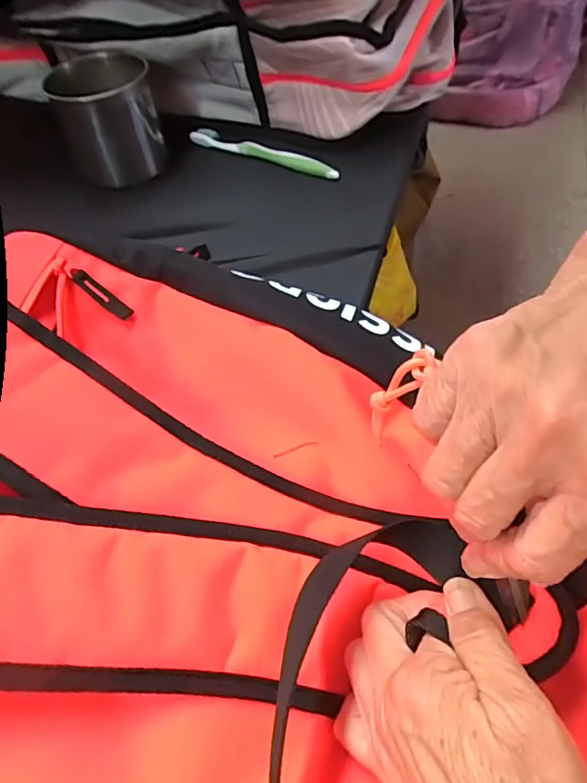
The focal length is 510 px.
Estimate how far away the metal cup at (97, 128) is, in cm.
53.9
